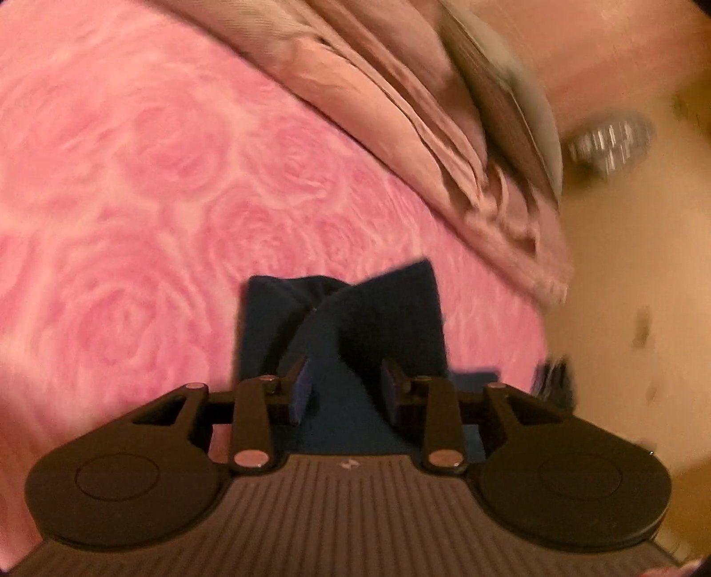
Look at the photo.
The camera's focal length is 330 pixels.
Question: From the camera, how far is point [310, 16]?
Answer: Point [310, 16] sits about 29.5 centimeters away.

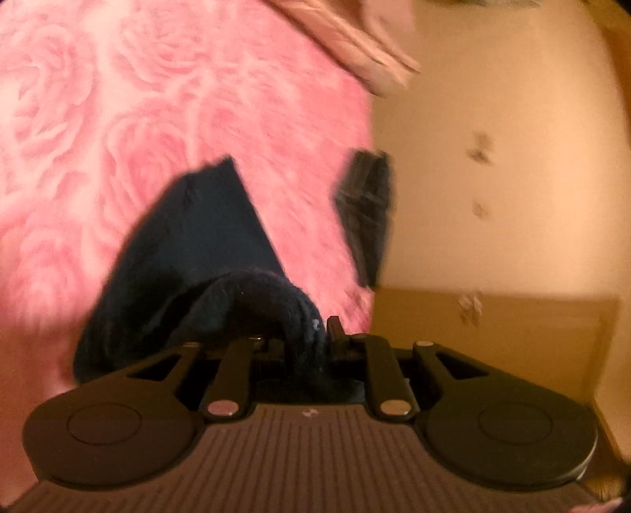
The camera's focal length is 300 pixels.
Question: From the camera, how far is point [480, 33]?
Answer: Point [480, 33] sits about 115.3 centimeters away.

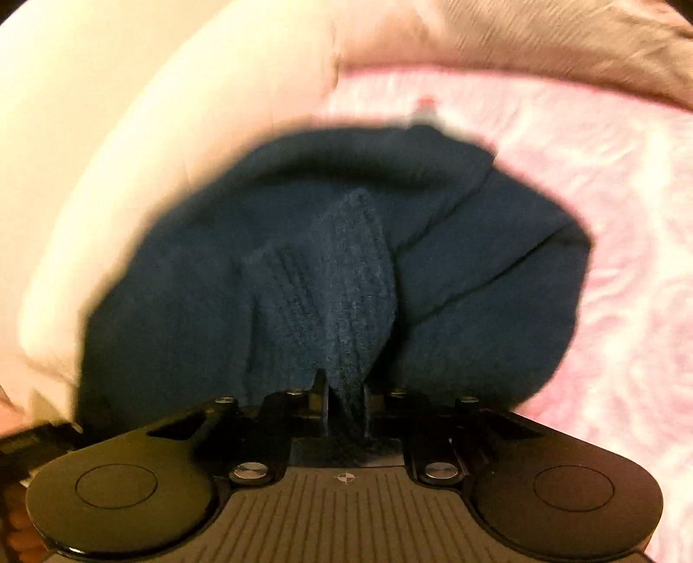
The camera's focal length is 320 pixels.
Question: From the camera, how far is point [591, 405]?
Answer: Point [591, 405] sits about 14.1 centimeters away.

